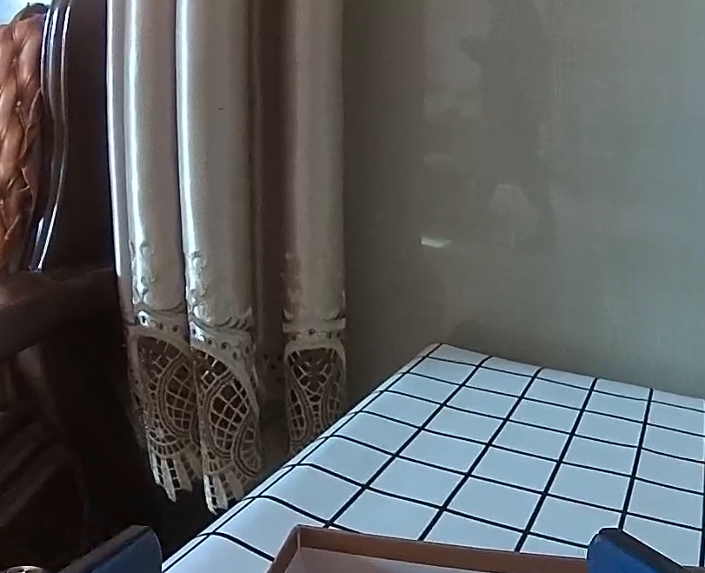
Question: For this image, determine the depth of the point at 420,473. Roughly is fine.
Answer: 370 millimeters

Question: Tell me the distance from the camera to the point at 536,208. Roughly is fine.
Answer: 532 millimeters

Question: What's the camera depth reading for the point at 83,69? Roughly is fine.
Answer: 579 millimeters

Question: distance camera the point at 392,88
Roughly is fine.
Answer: 571 millimeters

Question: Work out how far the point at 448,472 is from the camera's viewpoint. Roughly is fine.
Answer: 370 millimeters

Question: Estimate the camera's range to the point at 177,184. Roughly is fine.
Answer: 517 millimeters

